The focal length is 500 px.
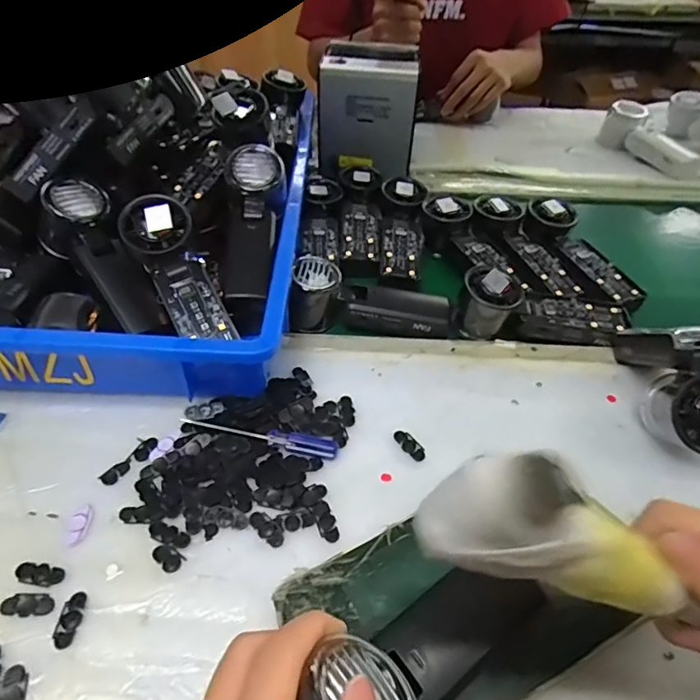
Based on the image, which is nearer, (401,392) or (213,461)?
(213,461)

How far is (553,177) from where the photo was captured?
2.394ft

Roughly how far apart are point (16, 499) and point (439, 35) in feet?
3.584

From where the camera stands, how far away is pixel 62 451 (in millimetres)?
377

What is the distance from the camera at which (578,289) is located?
514 millimetres

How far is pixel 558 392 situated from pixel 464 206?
0.849 feet

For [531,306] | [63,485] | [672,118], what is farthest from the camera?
[672,118]

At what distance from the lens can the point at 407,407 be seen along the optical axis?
1.351 ft

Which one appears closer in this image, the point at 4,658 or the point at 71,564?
the point at 4,658

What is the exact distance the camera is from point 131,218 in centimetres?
42.7

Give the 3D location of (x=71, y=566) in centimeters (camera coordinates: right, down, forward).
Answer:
(-17.5, 13.6, 31.6)

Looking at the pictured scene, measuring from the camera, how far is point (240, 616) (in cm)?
29.4

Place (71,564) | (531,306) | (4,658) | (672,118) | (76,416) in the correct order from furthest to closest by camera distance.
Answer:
(672,118) → (531,306) → (76,416) → (71,564) → (4,658)

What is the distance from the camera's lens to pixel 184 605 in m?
0.300

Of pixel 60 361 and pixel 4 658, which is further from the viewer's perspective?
pixel 60 361

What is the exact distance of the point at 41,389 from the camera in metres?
0.414

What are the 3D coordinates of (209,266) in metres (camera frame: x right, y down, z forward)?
(-0.139, -0.083, 0.499)

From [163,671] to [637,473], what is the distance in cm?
34.2

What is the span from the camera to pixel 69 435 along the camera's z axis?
1.274 ft

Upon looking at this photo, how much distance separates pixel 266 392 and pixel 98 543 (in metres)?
0.159

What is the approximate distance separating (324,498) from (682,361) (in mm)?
275

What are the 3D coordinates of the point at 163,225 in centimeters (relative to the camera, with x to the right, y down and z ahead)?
(-15.6, -10.4, 42.1)

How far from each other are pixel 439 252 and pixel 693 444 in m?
0.342
